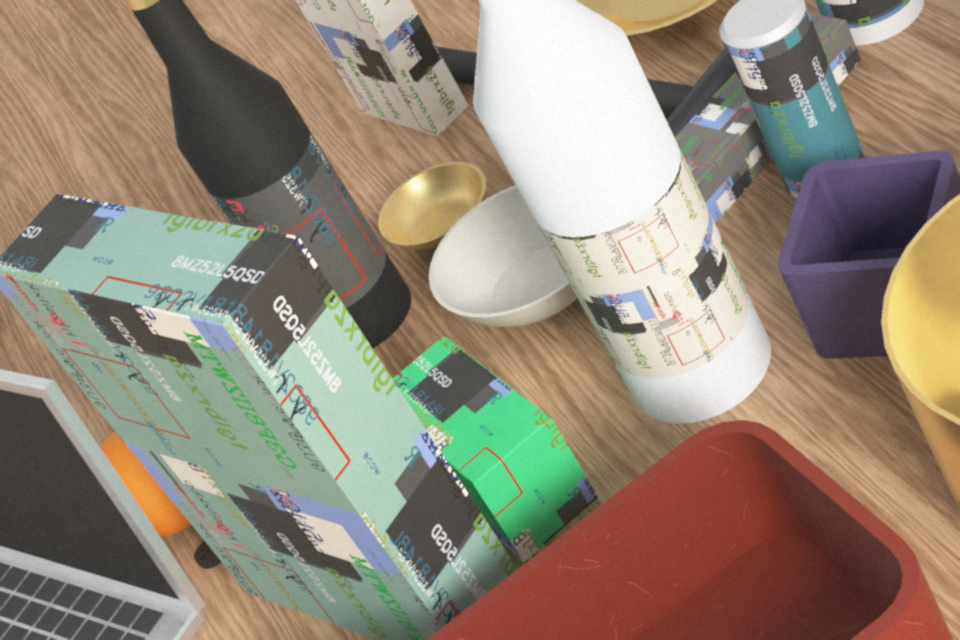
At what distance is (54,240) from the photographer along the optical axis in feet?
3.319

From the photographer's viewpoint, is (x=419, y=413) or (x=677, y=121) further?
(x=677, y=121)

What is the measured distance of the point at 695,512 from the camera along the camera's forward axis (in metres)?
1.016

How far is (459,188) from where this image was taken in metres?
1.382

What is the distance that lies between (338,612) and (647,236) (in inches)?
11.14

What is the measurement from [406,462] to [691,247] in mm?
200

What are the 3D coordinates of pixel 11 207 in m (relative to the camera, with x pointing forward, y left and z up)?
(1.652, 0.396, 0.095)

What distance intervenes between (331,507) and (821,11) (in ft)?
1.774

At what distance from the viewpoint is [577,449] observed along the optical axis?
116.1 cm

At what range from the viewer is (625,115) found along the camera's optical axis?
1005mm

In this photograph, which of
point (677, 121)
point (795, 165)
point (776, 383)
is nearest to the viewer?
point (776, 383)

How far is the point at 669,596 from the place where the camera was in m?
1.035

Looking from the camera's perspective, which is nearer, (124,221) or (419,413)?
(124,221)

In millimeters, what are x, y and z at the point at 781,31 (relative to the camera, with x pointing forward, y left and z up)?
(1137, -175, 168)

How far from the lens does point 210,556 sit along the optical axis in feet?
4.027

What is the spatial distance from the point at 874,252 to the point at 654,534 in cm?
26.2

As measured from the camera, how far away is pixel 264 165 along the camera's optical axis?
1210 millimetres

